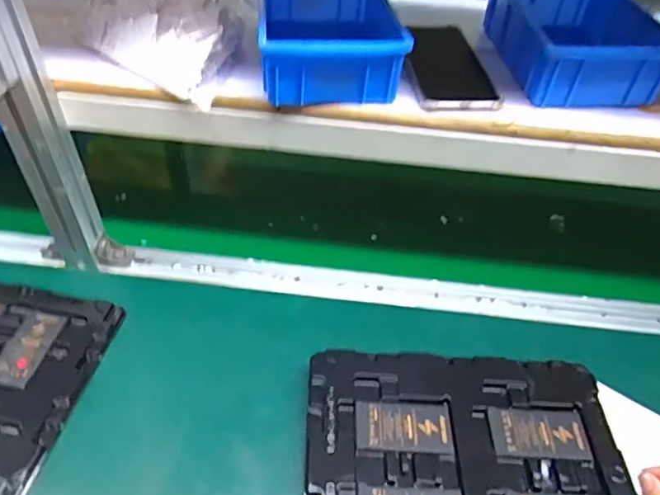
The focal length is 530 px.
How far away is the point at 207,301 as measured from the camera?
58.9cm

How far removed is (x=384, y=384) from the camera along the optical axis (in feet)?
1.666

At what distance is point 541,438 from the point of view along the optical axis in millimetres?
485

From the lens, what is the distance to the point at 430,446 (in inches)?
18.69

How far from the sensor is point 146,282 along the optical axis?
0.617 meters

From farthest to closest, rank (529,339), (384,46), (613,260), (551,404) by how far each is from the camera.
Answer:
(613,260), (529,339), (551,404), (384,46)

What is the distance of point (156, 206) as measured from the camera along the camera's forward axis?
39.04 inches

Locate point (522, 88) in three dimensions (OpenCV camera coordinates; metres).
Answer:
(0.190, -0.157, 0.520)

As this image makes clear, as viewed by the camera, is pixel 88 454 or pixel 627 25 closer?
pixel 88 454

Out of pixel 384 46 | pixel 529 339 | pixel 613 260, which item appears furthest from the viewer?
pixel 613 260

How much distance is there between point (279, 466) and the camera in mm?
485

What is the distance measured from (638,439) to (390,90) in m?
0.443

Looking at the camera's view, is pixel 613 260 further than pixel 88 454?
Yes

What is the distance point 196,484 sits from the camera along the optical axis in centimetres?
47.9

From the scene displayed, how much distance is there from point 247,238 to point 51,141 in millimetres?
255

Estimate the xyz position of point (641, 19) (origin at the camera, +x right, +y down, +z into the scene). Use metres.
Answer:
(0.303, -0.222, 0.511)

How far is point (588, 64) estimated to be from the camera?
1.519ft

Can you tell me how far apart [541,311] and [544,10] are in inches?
14.26

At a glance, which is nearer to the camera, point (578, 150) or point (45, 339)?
point (578, 150)

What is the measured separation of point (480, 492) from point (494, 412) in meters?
0.075

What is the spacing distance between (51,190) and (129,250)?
126 mm

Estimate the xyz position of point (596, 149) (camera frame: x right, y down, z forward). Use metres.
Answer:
(0.243, -0.089, 0.483)

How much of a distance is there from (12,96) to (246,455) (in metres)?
0.387
